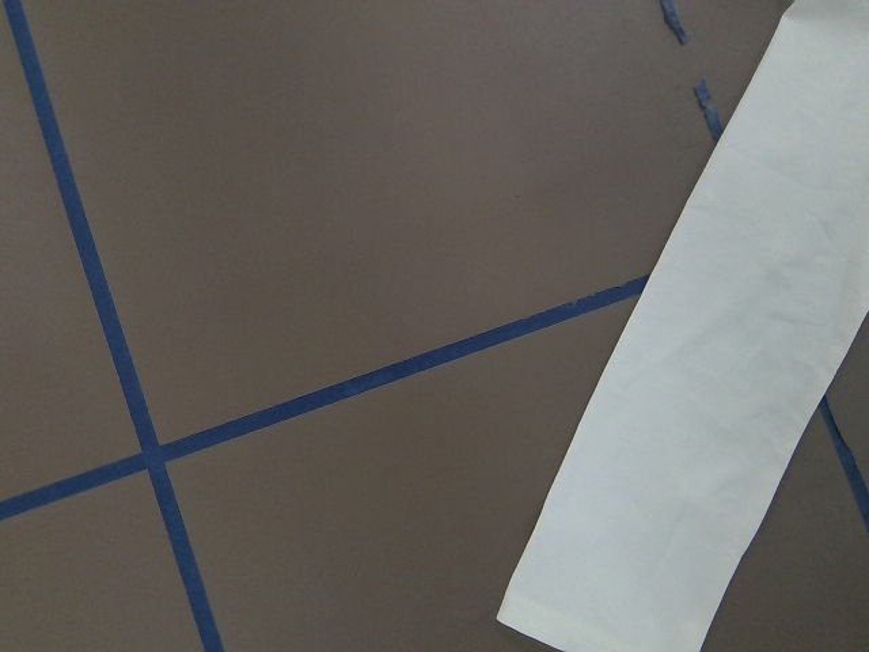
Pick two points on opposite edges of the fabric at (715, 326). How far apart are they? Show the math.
True size ≈ 13.1 cm
Edges: (645, 291), (828, 382)
Apparent size = √((828 - 645)² + (382 - 291)²) = 204 px
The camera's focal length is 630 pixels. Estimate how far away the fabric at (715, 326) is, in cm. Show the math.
Distance from the camera = focal length · true size / apparent size = 630 · 13.1 / 204 = 40.5 cm
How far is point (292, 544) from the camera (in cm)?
35.7
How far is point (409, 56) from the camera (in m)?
0.40
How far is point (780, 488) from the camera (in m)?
0.39
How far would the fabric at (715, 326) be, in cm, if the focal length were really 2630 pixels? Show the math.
Distance from the camera = focal length · true size / apparent size = 2630 · 13.1 / 204 = 168.9 cm
